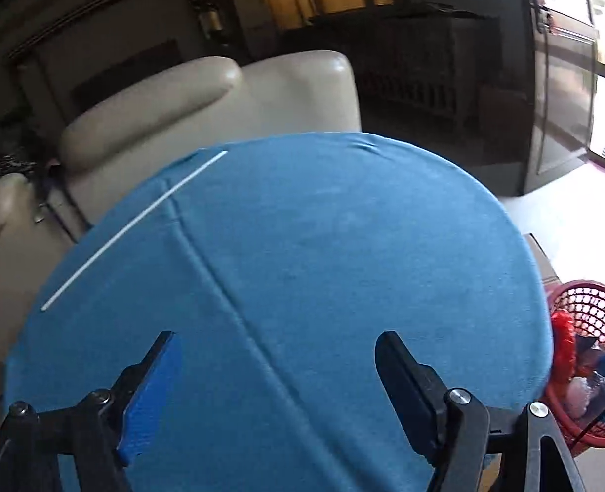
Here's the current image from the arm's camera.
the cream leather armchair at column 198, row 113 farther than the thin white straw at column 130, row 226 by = 14.0 cm
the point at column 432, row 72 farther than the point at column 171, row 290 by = 120.1 cm
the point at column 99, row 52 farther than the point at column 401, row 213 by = 256.1 cm
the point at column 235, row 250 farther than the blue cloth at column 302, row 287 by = 7.7 cm
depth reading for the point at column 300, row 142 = 67.0 cm
